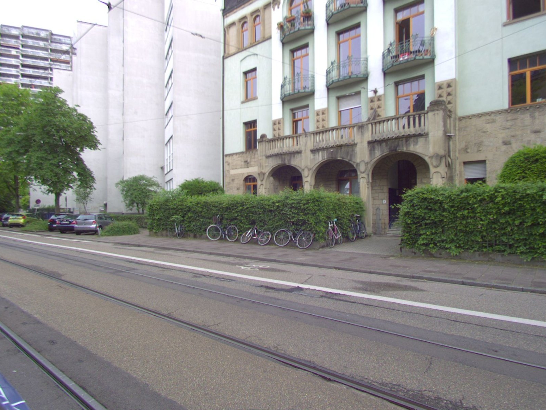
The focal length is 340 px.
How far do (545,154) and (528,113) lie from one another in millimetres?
5365

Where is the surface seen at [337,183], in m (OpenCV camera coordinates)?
(3.45, -1.13, 18.36)

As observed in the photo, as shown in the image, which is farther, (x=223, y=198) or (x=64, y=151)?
(x=64, y=151)

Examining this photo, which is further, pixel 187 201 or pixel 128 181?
pixel 128 181

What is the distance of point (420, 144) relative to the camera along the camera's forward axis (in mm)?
14087

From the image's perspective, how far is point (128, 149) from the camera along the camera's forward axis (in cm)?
3387

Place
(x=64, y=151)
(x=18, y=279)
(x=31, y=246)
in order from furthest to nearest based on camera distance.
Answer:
(x=64, y=151), (x=31, y=246), (x=18, y=279)

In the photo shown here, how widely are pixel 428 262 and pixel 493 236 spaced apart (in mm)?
1874

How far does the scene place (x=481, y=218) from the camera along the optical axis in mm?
9311

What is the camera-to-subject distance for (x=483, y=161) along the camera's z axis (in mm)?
14629

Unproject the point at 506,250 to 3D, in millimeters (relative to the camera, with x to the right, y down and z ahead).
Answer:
(6053, 1156, 9076)

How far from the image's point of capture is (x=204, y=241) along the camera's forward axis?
52.3 feet

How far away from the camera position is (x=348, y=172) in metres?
20.5

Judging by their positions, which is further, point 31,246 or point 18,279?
point 31,246

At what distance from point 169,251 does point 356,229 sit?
784 cm

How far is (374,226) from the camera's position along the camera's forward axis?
54.9 ft

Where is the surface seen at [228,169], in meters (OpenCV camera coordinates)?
(-3.21, -2.45, 24.19)

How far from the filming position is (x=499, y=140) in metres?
14.1

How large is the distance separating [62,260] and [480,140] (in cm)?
1631

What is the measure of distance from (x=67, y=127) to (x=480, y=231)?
29.3 meters

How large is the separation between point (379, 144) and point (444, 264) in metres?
7.38

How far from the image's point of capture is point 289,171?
2011 cm

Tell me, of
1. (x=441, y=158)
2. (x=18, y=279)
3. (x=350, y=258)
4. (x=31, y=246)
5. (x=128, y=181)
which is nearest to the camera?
(x=18, y=279)
